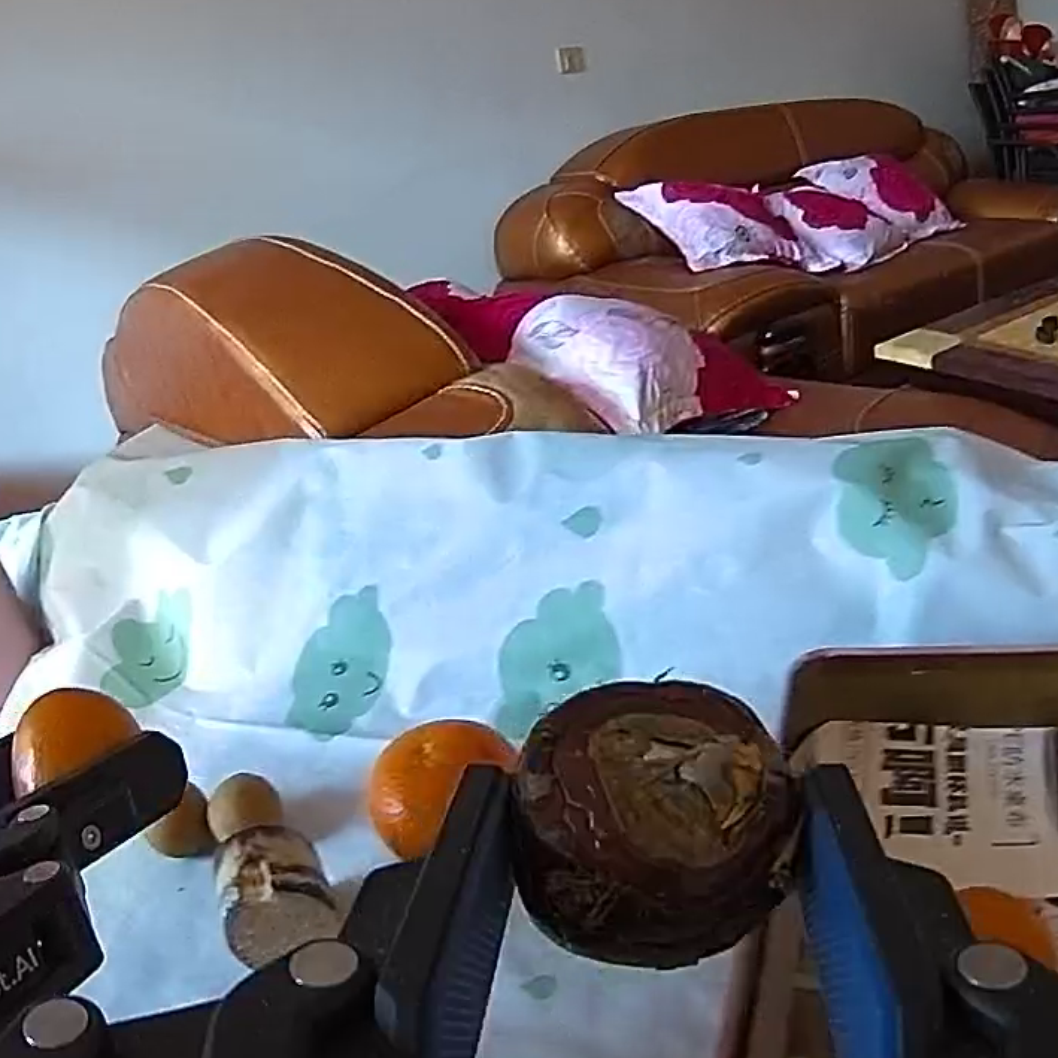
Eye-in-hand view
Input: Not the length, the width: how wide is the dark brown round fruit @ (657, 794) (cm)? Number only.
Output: 3.3
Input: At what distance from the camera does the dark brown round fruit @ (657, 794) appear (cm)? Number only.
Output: 10.6
